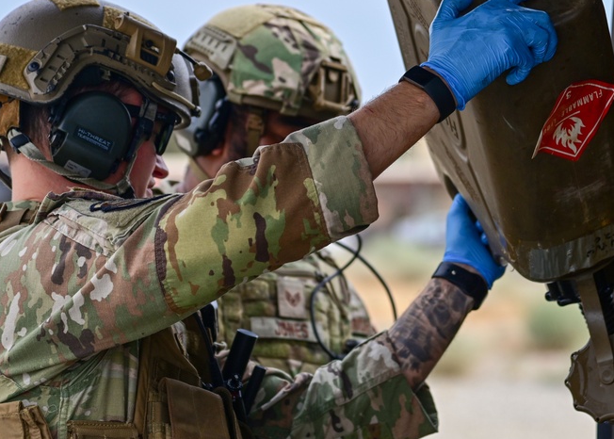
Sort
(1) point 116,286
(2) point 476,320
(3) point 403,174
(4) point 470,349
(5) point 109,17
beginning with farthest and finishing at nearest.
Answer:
(3) point 403,174 → (2) point 476,320 → (4) point 470,349 → (5) point 109,17 → (1) point 116,286

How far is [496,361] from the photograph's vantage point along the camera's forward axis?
38.2 m

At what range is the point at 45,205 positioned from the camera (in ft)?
14.7

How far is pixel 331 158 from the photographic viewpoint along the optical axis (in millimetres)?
3909

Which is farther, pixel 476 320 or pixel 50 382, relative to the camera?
pixel 476 320

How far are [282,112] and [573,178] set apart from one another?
2.69 metres

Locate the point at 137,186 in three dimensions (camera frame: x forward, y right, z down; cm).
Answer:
(493, -38, -7)

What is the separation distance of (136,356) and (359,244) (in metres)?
2.12

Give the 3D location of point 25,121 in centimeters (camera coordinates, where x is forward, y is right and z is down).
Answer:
(482, -62, -22)

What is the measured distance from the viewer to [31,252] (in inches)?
171

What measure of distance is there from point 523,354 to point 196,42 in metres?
32.8

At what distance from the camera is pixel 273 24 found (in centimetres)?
710

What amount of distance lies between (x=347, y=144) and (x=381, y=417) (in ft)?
5.14

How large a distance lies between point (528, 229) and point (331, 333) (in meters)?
2.56

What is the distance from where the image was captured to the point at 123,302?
3958 mm

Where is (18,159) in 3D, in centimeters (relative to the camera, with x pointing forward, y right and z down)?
(490, -65, -13)

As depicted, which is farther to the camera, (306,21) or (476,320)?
(476,320)

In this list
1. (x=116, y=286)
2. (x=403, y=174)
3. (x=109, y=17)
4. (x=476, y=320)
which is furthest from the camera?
(x=403, y=174)

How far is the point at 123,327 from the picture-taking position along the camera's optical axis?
4016 mm

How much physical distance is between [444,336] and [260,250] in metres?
1.47

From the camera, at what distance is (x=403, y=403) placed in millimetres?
5313

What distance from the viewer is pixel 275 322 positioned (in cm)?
650

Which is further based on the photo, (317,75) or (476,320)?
(476,320)
